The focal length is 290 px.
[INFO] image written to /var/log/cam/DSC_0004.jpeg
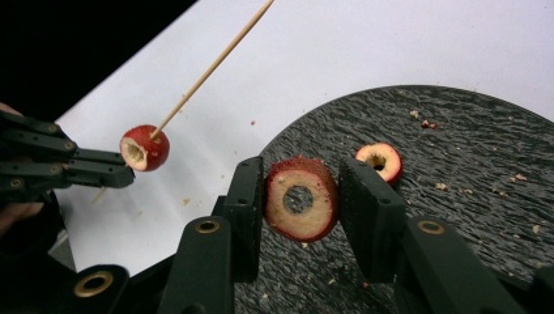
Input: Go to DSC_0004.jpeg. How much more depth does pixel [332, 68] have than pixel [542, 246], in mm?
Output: 122 mm
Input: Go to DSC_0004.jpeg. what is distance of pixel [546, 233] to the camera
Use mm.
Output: 136 mm
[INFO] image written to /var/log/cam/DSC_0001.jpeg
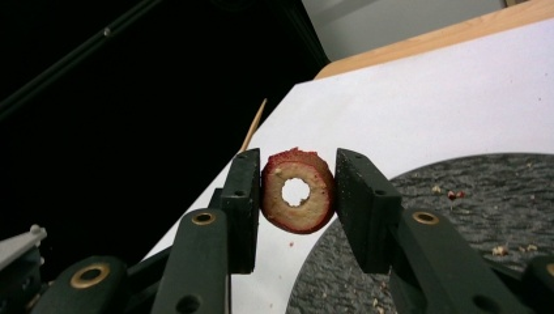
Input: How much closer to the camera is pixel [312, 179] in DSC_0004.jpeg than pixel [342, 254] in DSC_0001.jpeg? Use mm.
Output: 107 mm
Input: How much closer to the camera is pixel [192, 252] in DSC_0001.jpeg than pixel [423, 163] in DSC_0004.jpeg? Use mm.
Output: 117 mm
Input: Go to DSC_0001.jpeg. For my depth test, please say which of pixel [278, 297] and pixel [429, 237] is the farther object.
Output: pixel [278, 297]
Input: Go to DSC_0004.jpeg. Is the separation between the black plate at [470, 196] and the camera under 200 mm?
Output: yep
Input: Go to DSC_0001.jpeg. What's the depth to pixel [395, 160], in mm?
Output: 262 mm
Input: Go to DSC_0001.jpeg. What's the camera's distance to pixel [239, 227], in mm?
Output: 75 mm
